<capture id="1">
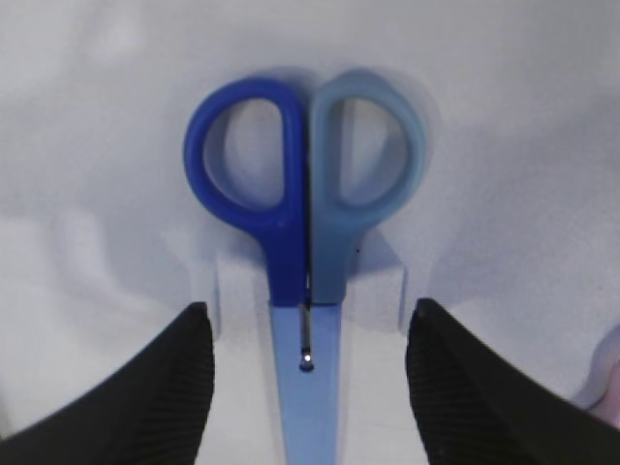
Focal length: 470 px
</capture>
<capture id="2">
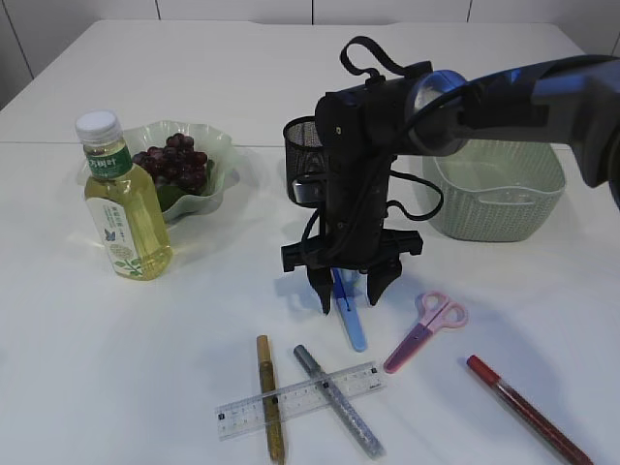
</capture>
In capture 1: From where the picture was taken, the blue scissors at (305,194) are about 10.9cm away.
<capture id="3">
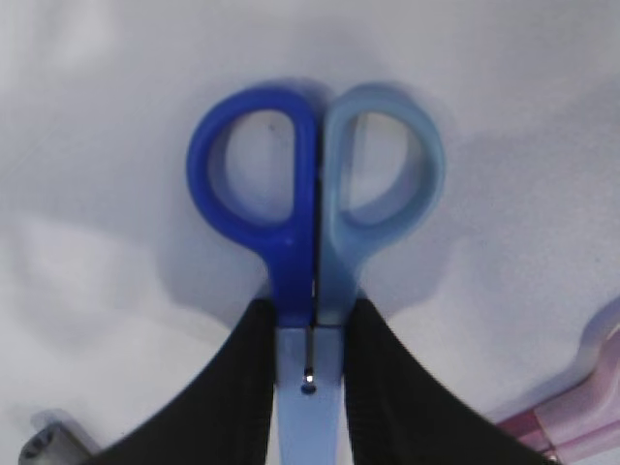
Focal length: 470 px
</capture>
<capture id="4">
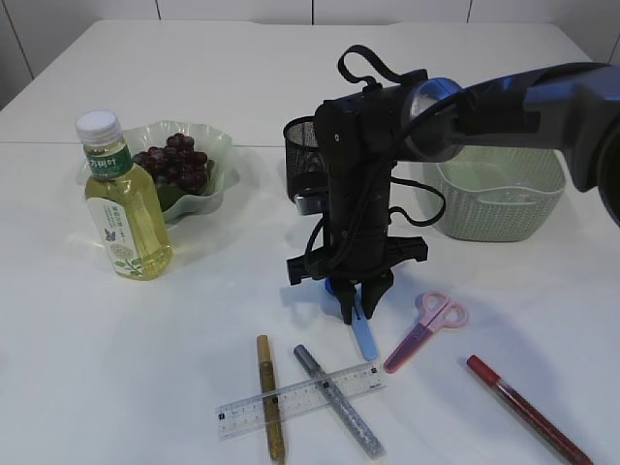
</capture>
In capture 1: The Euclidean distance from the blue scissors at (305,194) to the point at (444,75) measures 3.9cm.
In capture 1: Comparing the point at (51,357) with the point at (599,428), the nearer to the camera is the point at (599,428).
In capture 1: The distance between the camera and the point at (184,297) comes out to 12.5cm.
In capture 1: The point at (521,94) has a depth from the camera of 10.4cm.
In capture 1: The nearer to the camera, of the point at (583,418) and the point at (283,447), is the point at (583,418).
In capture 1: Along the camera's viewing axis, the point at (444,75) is 10.2cm out.
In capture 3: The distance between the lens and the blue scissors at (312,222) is 10.1cm.
